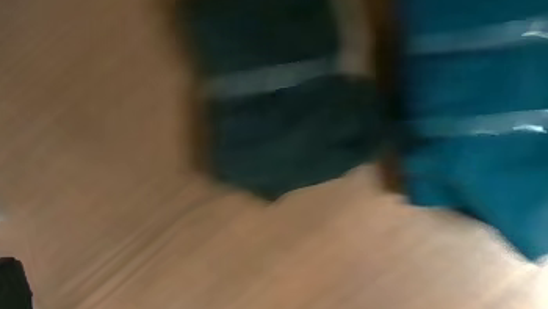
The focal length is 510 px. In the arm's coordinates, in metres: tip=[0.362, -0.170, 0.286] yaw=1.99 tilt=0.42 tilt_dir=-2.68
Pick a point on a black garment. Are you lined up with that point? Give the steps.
Black garment: pixel (298, 124)
Going straight down, the gripper lands at: (281, 146)
Error right in the image ≈ 0.012 m
Error up in the image ≈ 0.015 m
Image right, in the arm's axes = (cos(yaw), sin(yaw)) = (cos(1.99), sin(1.99)) = (-0.407, 0.913)
Image up, in the arm's axes = (-sin(yaw), cos(yaw)) = (-0.913, -0.407)
Move = error right × image right + error up × image up = 0.012 × (-0.407, 0.913) + 0.015 × (-0.913, -0.407) = (-0.019, 0.005) m
New position = tip + move = (0.362, -0.170) + (-0.019, 0.005) = (0.343, -0.165) m
Distance to move = √((-0.019)² + 0.005²) = 0.01965 m
Lined up (within 0.02 m)? 0.01965 < 0.02, so yes
